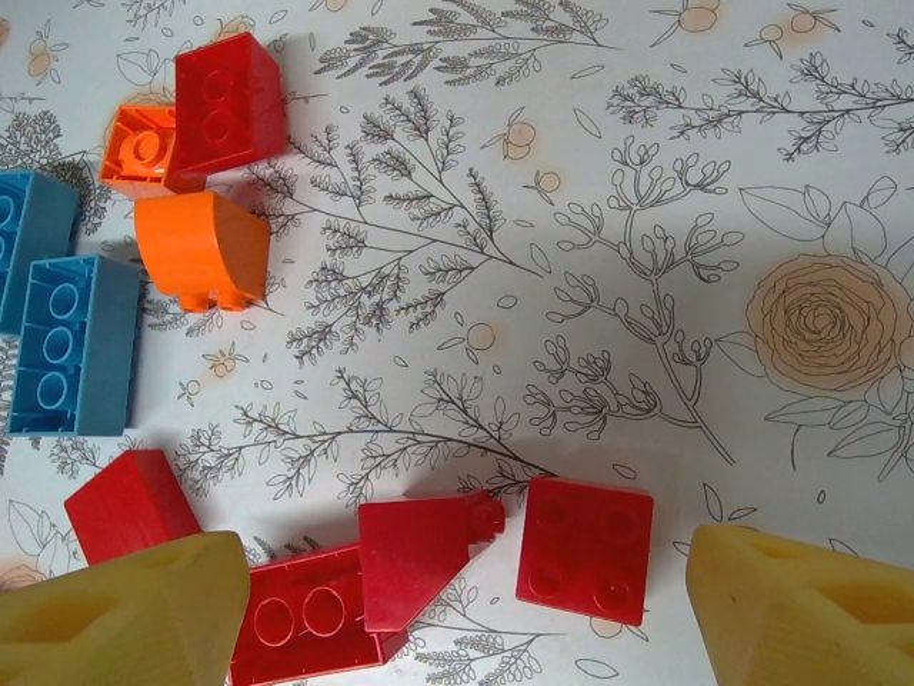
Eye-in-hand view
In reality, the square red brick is 1.2 inches wide.
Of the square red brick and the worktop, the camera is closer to the square red brick.
